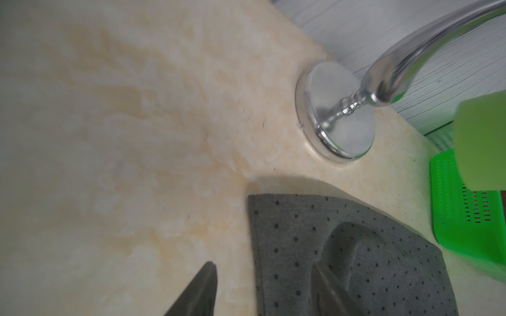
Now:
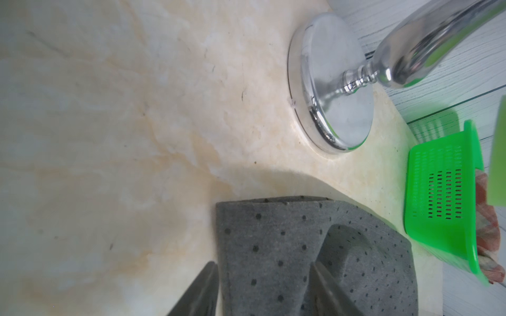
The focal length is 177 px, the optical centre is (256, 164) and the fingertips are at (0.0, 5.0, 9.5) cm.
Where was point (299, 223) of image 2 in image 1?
[309, 210]
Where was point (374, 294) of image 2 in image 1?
[396, 291]
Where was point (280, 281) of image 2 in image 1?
[296, 252]
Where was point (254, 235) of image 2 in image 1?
[274, 216]
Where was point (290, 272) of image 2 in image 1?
[303, 246]
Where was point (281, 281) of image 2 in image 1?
[297, 252]
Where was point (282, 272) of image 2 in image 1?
[297, 245]
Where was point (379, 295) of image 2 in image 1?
[402, 294]
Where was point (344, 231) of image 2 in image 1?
[357, 228]
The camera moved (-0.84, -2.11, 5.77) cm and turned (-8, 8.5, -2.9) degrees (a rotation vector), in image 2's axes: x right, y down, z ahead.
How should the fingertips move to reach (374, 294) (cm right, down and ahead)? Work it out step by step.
Same point in image 1: (396, 291)
Lens distortion: small
With the camera's turn undone = (396, 291) rotated by (8, -8.5, 2.9) degrees = (344, 253)
Parallax in y = 253 − 294 = -41 px
Pixels from centre = 253 − 164 = 89 px
Depth = (focal length × move down − pixels from centre × move ahead) / parallax = (177 × (-2.11) − 89 × 5.77) / (-41) = (-373.47 − 513.53) / (-41) = -887 / (-41) = 21.6 cm
Right of the camera ≈ 14.5 cm
Down from the camera ≈ 14.9 cm
From the fingertips = (right, down, depth) − fingertips = (14.5, 14.9, 21.6) − (0.0, 5.0, 9.5) = (14.5, 9.9, 12.1) cm
Would closing now pinch that exact spot? no
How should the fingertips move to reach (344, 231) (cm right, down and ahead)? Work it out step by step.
Same point in image 1: (357, 228)
Lens distortion: small
With the camera's turn undone = (357, 228) rotated by (8, -8.5, 2.9) degrees = (319, 202)
Parallax in y = 202 − 231 = -29 px
Pixels from centre = 202 − 164 = 38 px
Depth = (focal length × move down − pixels from centre × move ahead) / parallax = (177 × (-2.11) − 38 × 5.77) / (-29) = (-373.47 − 219.26) / (-29) = -592.73 / (-29) = 20.4 cm
Right of the camera ≈ 10.1 cm
Down from the camera ≈ 7.2 cm
From the fingertips = (right, down, depth) − fingertips = (10.1, 7.2, 20.4) − (0.0, 5.0, 9.5) = (10.1, 2.2, 10.9) cm
Would closing now pinch that exact spot? no
